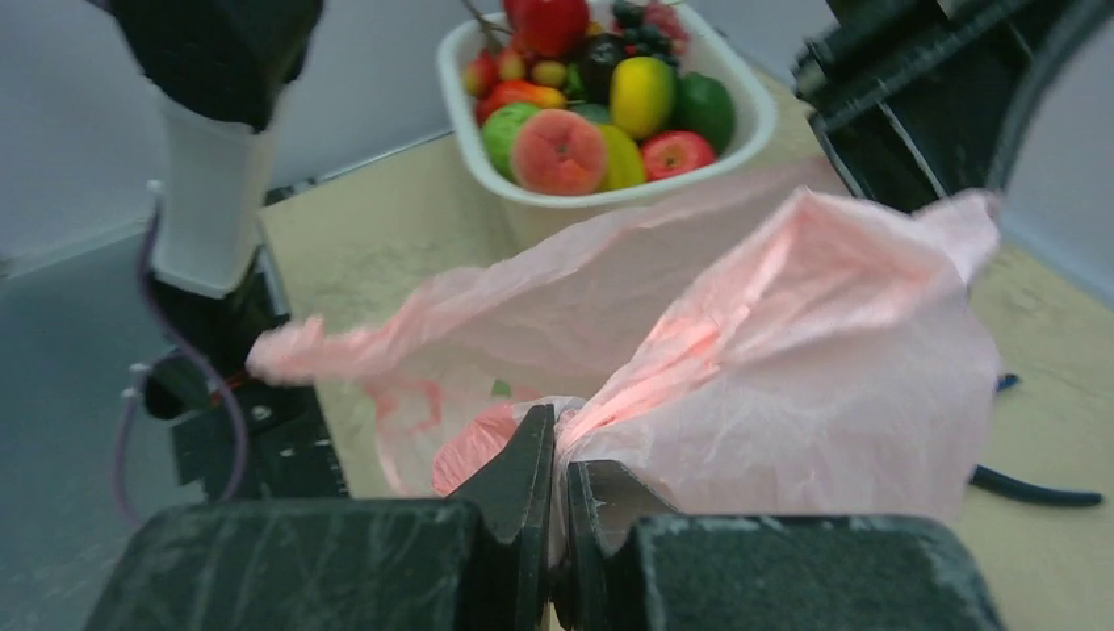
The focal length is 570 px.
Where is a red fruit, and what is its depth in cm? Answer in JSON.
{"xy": [678, 151], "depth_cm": 51.7}
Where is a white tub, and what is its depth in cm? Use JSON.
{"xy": [539, 213], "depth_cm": 48.6}
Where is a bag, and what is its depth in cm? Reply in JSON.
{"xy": [744, 331], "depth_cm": 12.7}
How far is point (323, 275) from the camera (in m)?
0.636
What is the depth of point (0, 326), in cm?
61.2
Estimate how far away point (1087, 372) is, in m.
0.506
